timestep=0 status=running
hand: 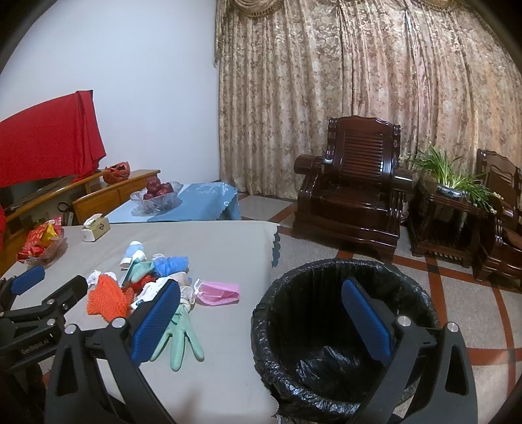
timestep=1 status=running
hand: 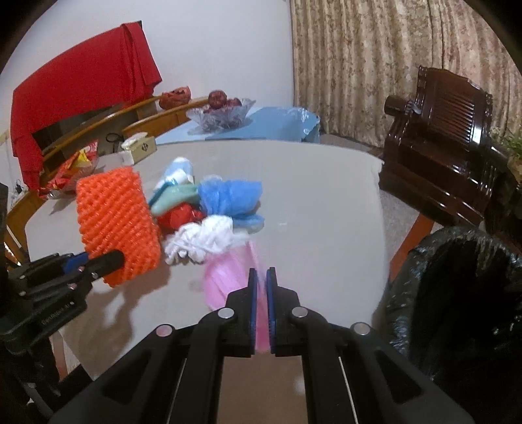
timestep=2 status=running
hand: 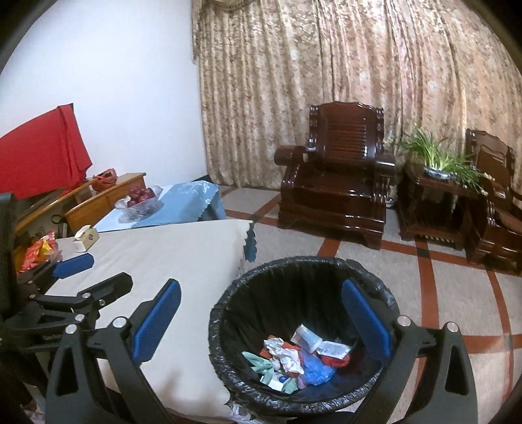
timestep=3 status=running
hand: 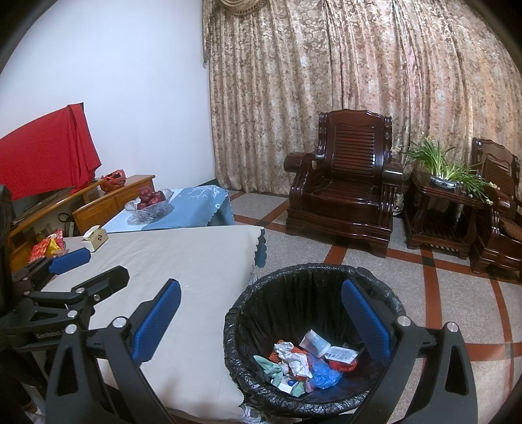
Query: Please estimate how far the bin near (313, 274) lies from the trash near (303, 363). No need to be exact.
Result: approximately 24 centimetres
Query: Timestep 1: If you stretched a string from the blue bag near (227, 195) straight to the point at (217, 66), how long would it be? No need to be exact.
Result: approximately 193 centimetres
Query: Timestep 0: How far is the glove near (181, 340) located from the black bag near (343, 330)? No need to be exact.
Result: approximately 37 centimetres
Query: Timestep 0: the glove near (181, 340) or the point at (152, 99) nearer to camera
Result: the glove near (181, 340)
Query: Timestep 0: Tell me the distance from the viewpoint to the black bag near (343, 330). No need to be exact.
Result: approximately 42 centimetres
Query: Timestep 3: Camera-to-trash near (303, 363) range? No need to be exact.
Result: approximately 41 centimetres
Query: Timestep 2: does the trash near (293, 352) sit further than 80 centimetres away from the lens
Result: no
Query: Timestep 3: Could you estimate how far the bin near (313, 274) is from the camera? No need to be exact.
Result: approximately 44 centimetres
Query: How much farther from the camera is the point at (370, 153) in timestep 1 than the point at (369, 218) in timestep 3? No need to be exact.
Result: 45 centimetres
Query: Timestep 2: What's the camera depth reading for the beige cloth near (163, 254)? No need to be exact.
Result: approximately 56 centimetres
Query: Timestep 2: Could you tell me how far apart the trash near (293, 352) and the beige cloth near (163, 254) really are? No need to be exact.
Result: approximately 46 centimetres
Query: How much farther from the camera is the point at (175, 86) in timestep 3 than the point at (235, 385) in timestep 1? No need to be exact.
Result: 174 centimetres
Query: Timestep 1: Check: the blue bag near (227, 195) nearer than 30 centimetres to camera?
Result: yes
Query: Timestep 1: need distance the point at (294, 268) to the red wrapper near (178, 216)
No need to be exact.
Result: approximately 15 centimetres
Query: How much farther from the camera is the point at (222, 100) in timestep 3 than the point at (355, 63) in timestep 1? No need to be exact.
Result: 92 centimetres
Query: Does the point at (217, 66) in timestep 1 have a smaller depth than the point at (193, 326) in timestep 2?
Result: no
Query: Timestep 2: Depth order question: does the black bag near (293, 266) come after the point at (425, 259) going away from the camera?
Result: no
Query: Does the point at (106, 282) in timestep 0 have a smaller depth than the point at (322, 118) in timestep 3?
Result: yes
